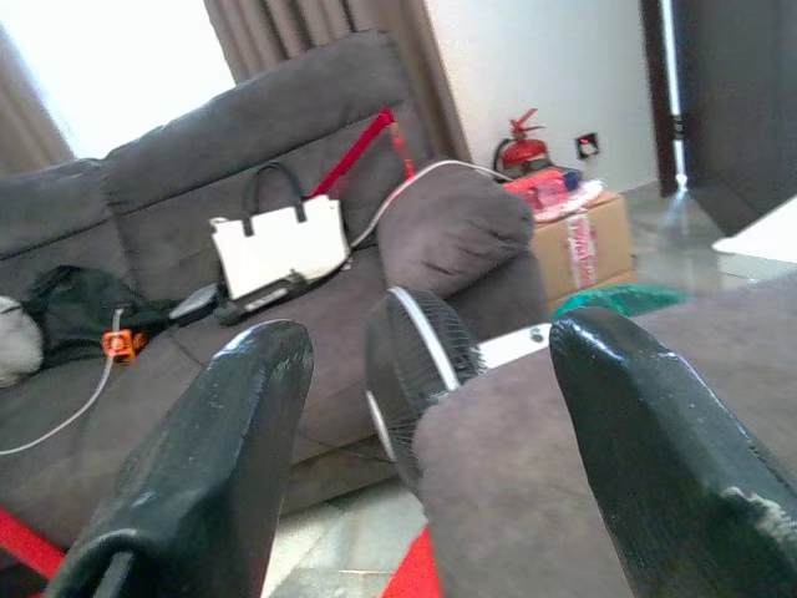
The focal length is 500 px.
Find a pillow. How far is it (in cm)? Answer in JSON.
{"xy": [452, 227], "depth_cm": 84.5}
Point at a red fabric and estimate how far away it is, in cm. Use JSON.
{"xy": [414, 579], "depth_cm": 41.9}
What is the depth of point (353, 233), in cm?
126.5
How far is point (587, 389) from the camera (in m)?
0.087
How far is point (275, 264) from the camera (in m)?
1.144
